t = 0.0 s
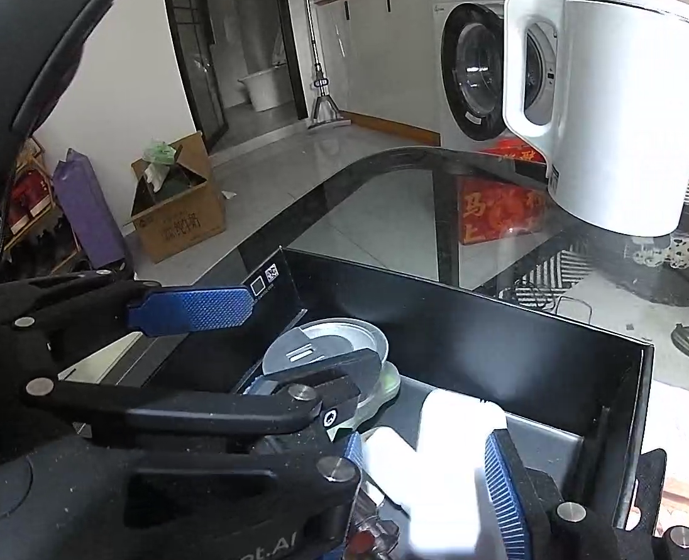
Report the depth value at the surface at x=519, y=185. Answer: 36.7 centimeters
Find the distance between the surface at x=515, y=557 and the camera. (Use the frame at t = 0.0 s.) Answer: 5.8 centimeters
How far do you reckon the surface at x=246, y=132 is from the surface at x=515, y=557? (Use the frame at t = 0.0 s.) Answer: 280.7 centimeters
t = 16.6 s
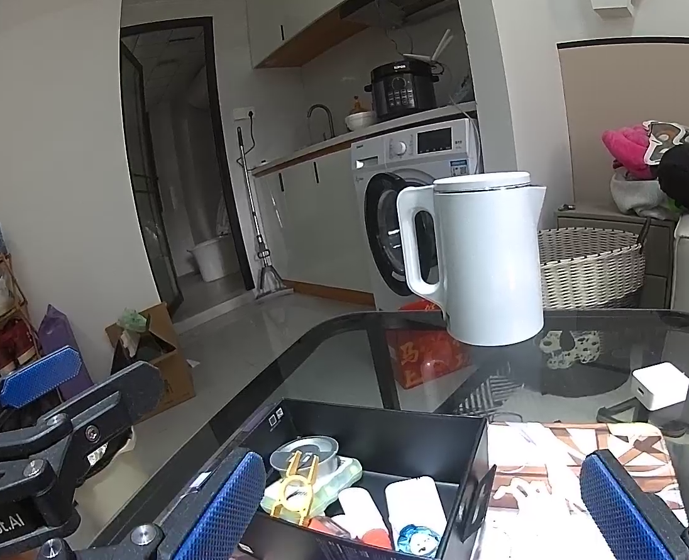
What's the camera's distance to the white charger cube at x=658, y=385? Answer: 27.1 centimeters
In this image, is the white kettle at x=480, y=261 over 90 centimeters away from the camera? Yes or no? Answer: No
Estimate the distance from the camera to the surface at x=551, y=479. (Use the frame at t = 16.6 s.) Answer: 23.6 centimeters
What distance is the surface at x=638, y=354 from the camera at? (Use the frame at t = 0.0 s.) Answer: 10.3 centimeters
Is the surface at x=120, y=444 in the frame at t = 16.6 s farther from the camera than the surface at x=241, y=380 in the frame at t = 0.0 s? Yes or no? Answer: Yes
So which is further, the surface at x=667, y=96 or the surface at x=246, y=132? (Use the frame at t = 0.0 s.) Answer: The surface at x=246, y=132
